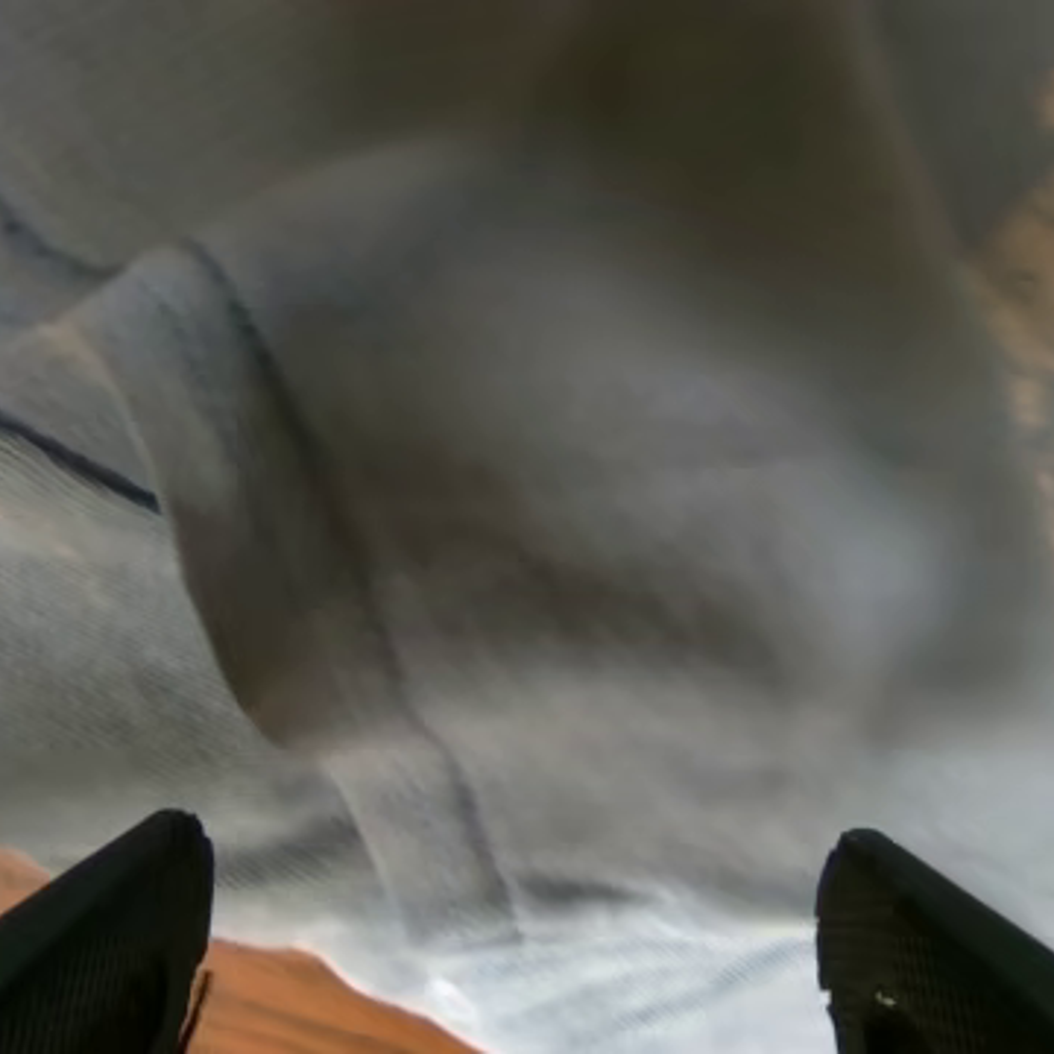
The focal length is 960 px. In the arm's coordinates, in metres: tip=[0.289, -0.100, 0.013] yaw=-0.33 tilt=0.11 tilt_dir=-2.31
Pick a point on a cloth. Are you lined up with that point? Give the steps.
Cloth: at (630, 405)
Where the gripper would land: (522, 720)
Gap right in the image ≈ 0.010 m
Gap up in the image ≈ 0.042 m
Image right, in the arm's axes = (cos(yaw), sin(yaw)) = (cos(-0.33), sin(-0.33)) = (0.946, -0.324)
Image up, in the arm's axes = (-sin(yaw), cos(yaw)) = (0.324, 0.946)
Move = gap right × image right + gap up × image up = 0.010 × (0.946, -0.324) + 0.042 × (0.324, 0.946) = (0.023, 0.036) m
Goal = tip + move = (0.289, -0.100) + (0.023, 0.036) = (0.312, -0.064) m
Length of the move = √(0.023² + 0.036²) = 0.043 m
Lined up (within 0.02 m)? 0.043 ≥ 0.02, so no
